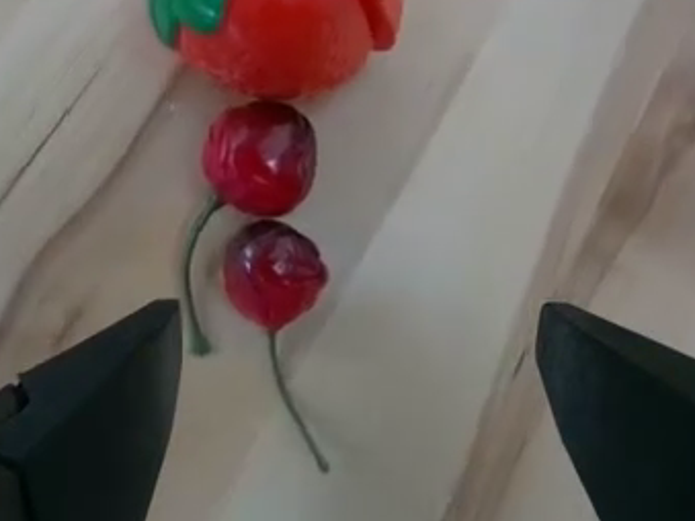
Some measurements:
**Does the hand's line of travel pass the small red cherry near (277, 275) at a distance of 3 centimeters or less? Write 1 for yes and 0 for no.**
1

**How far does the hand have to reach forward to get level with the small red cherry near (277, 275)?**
17 millimeters

